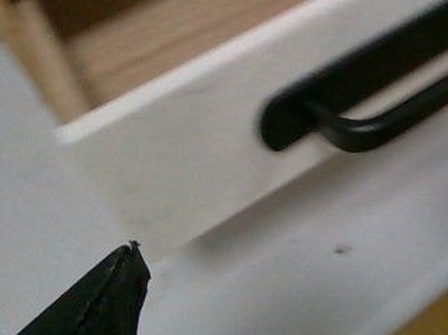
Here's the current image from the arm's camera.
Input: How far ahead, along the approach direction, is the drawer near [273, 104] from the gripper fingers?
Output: roughly 105 millimeters
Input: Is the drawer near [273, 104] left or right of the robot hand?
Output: left
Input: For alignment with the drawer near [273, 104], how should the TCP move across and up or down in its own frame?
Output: left by 19 millimeters and down by 30 millimeters
